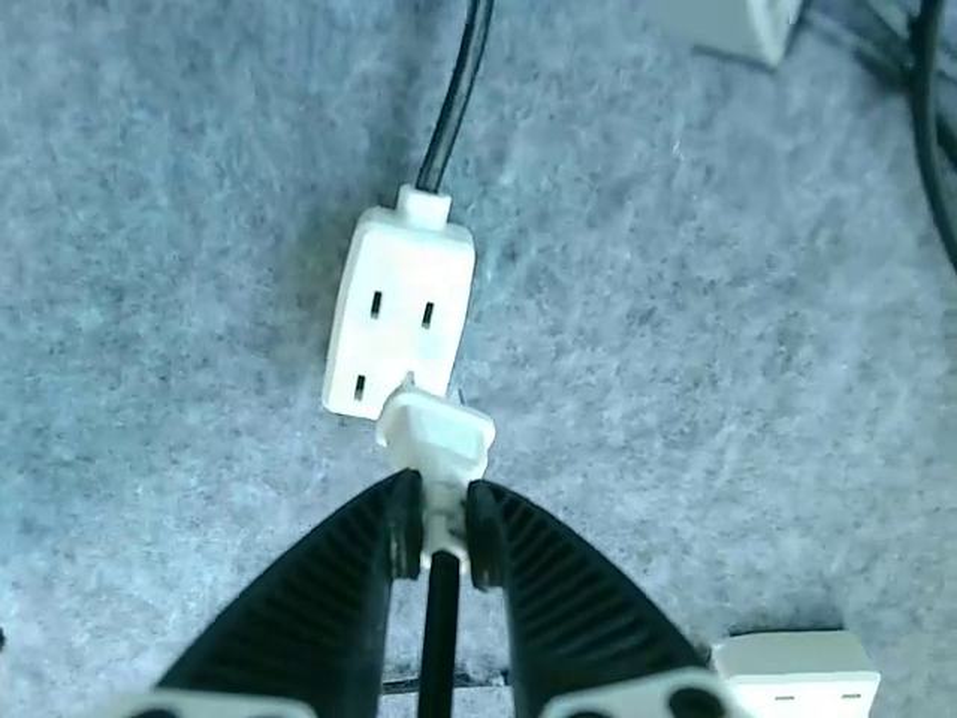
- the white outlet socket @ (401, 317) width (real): 0.029m
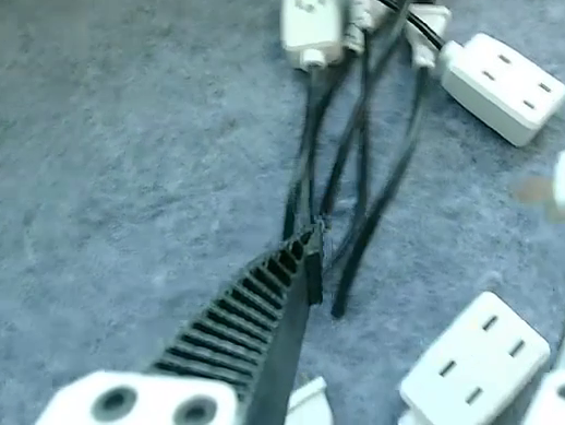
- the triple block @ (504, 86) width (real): 0.031m
